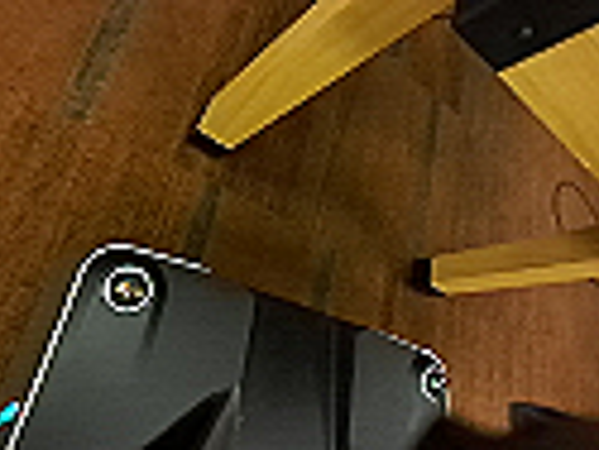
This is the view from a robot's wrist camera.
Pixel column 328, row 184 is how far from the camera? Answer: Approximately 43.7 inches.
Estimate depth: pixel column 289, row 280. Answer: Close to 38.7 inches.
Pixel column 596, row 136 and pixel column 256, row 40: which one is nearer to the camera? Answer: It looks like pixel column 596, row 136 is nearer.
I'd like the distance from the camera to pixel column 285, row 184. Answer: Maybe 40.6 inches.
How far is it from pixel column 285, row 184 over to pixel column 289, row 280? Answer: approx 8.9 inches
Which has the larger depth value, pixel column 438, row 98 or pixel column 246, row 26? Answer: Pixel column 438, row 98 is further away.
